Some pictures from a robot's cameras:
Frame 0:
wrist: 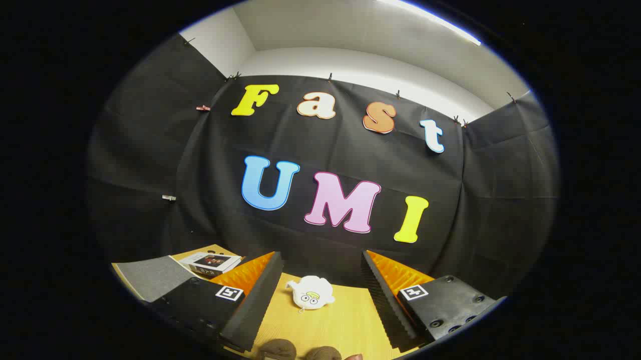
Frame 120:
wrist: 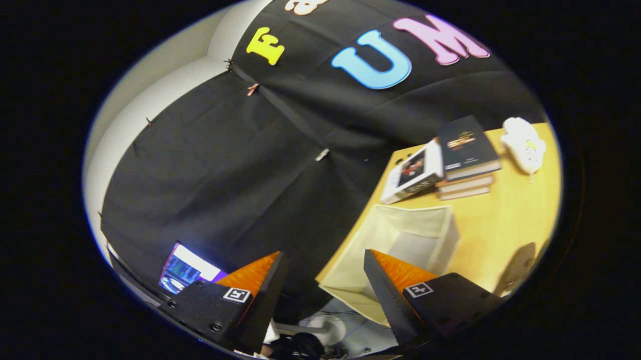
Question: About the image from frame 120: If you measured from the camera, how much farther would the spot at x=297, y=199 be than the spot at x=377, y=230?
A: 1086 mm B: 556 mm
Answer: B

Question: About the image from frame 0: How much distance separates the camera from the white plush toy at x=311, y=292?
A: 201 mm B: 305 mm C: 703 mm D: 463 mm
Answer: D

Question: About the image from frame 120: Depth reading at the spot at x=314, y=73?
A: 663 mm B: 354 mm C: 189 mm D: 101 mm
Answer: A

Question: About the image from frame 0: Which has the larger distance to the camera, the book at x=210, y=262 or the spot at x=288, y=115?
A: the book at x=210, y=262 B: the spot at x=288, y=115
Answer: B

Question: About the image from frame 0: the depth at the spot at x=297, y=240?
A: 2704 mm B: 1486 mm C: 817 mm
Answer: C

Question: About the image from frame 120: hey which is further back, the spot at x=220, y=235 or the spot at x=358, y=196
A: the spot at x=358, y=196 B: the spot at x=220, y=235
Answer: A

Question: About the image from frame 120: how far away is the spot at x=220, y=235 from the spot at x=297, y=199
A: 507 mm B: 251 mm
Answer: A

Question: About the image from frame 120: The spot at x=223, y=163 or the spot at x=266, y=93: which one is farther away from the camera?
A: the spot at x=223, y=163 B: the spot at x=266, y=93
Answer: B

